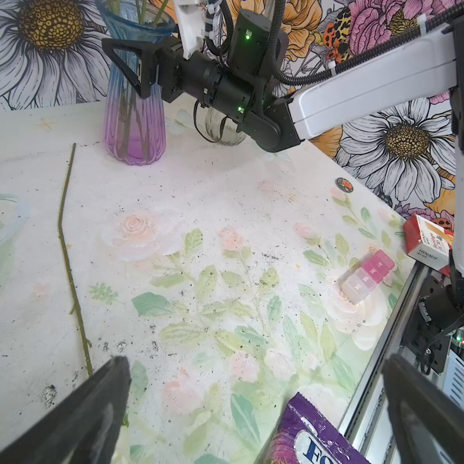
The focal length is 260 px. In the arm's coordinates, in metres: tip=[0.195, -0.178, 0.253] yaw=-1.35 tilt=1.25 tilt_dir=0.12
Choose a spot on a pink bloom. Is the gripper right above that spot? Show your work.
Pink bloom: at (244, 368)
Where the gripper would land: (180, 450)
Error right in the picture ≈ 0.065 m
Error up in the picture ≈ 0.078 m
Picture right, in the arm's axes = (cos(yaw), sin(yaw)) = (cos(-1.35), sin(-1.35)) = (0.219, -0.976)
Picture up, in the arm's axes = (-sin(yaw), cos(yaw)) = (0.976, 0.219)
Move = error right * picture right + error up * picture up = 0.065 * (0.219, -0.976) + 0.078 * (0.976, 0.219) = (0.090, -0.046) m
Target = tip + move = (0.195, -0.178) + (0.090, -0.046) = (0.285, -0.224) m
Distance to move = sqrt(0.090^2 + (-0.046)^2) = 0.101 m
Lined up (within 0.02 m)? 0.101 >= 0.02, so no
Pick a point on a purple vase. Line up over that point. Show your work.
Purple vase: at (133, 116)
Where the gripper would land: (180, 450)
Error right in the picture ≈ -0.161 m
Error up in the picture ≈ 0.390 m
Picture right, in the arm's axes = (cos(yaw), sin(yaw)) = (cos(-1.35), sin(-1.35)) = (0.219, -0.976)
Picture up, in the arm's axes = (-sin(yaw), cos(yaw)) = (0.976, 0.219)
Move = error right * picture right + error up * picture up = -0.161 * (0.219, -0.976) + 0.390 * (0.976, 0.219) = (0.345, 0.243) m
Target = tip + move = (0.195, -0.178) + (0.345, 0.243) = (0.540, 0.065) m
Distance to move = sqrt(0.345^2 + 0.243^2) = 0.422 m
Lined up before moving (within 0.02 m)? 0.422 >= 0.02, so no
